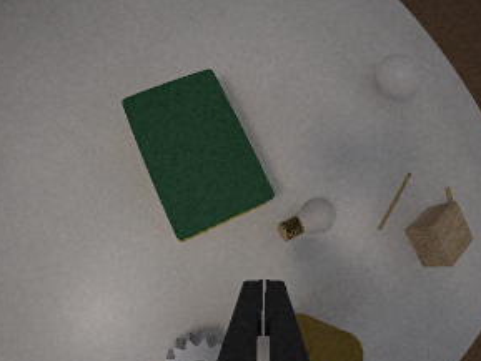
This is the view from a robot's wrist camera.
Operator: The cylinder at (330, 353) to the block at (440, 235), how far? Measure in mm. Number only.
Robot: 116
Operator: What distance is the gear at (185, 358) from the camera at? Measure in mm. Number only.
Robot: 136
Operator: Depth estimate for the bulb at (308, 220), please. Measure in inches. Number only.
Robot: 7
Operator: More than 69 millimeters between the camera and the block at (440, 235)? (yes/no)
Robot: Yes
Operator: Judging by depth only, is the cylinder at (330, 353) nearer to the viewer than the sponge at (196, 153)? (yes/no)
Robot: Yes
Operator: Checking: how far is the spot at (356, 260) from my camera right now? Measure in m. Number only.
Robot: 0.19
